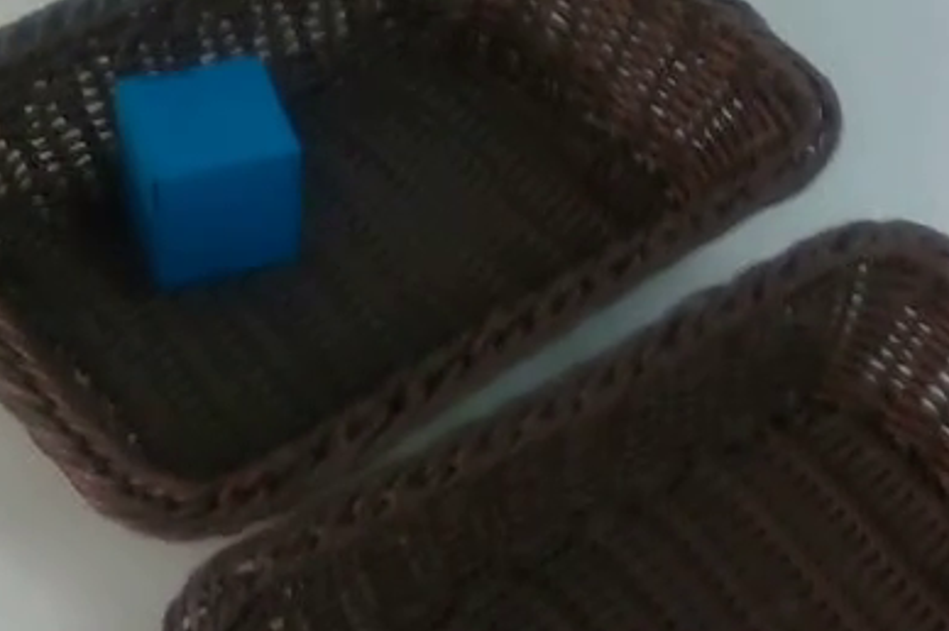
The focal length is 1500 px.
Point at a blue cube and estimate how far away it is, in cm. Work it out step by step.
Location: (211, 150)
Edges: (196, 69), (229, 271)
Size in pixels = √((229 - 196)² + (271 - 69)²) = 205 px
Actual size ≈ 6.7 cm
Distance = focal length · actual size / size in pixels = 1500 · 6.7 / 205 = 49.0 cm
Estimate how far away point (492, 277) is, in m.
0.52
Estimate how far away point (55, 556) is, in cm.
47.2
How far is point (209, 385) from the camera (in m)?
0.49
